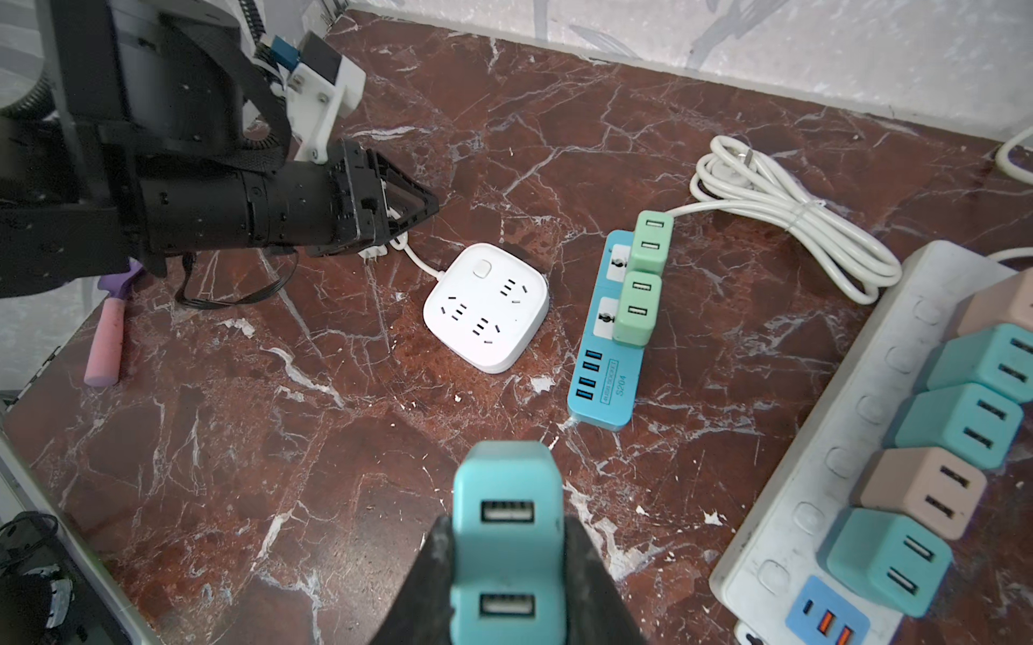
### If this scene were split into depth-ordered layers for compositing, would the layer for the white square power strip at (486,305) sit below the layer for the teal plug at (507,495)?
yes

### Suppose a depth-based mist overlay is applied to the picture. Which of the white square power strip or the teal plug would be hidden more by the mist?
the white square power strip

